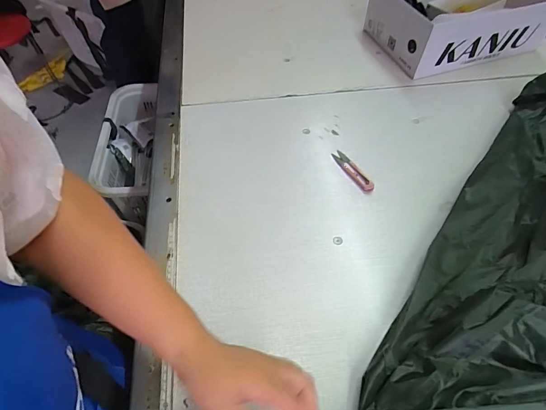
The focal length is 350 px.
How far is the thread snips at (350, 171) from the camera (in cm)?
61.4
